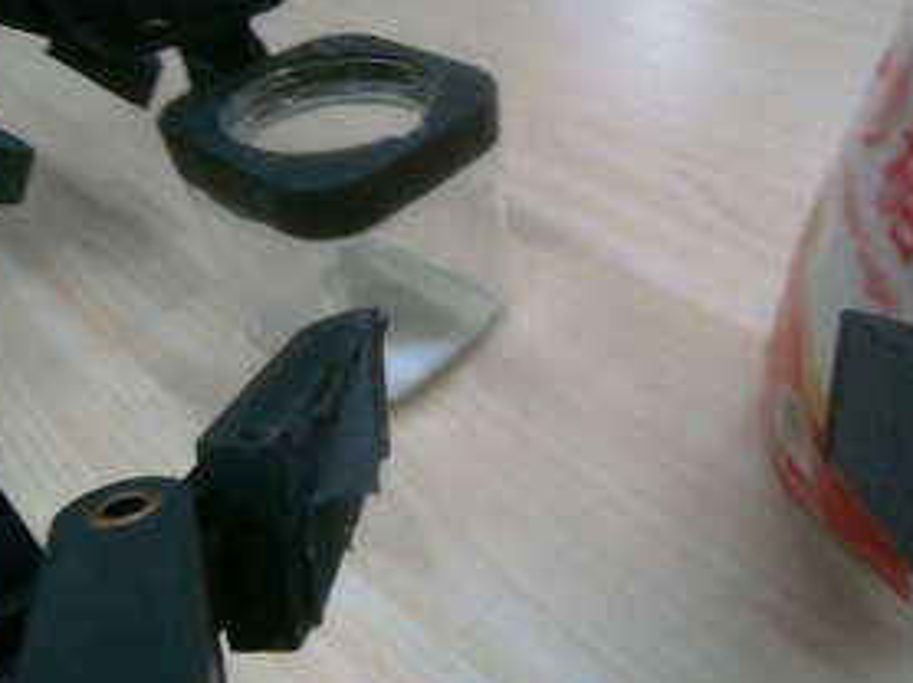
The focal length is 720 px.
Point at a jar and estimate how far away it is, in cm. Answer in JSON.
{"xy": [349, 215], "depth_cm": 16.6}
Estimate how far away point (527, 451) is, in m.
0.21
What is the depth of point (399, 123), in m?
0.20
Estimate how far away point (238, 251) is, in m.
0.20
